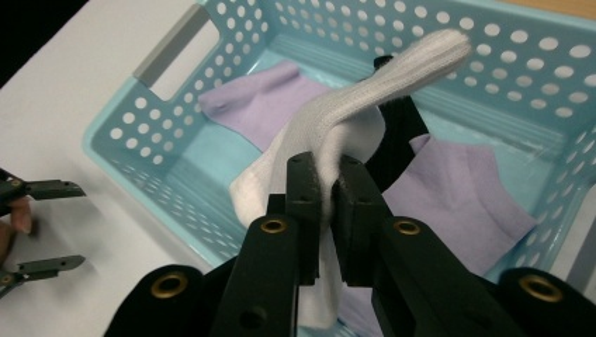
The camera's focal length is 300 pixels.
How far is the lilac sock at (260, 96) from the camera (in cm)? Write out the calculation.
True size ≈ 8.6 cm
Edge pixels: (227, 127), (294, 65)
Apparent size = √((294 - 227)² + (127 - 65)²) = 91 px
Distance from the camera = focal length × true size / apparent size = 300 × 8.6 / 91 = 28.4 cm
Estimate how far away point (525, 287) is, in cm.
5.4
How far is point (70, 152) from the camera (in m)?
0.341
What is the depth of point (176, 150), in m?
0.285
